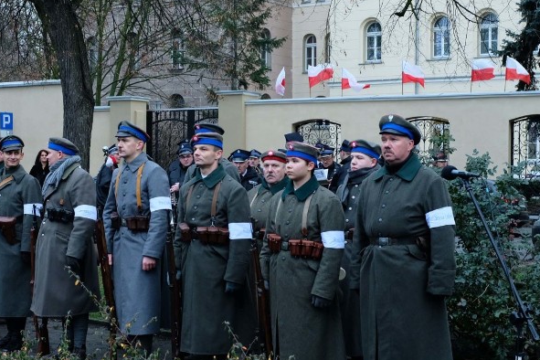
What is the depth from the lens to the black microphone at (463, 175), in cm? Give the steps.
Opposite edges: (443, 167), (478, 177)
Real span parallel to the image plane ≈ 20.5 cm
Apparent span = √((478 - 443)² + (177 - 167)²) = 36 px
Focal length ≈ 1040 px
Depth = focal length × real span / apparent span = 1040 × 20.5 / 36 = 592.2 cm
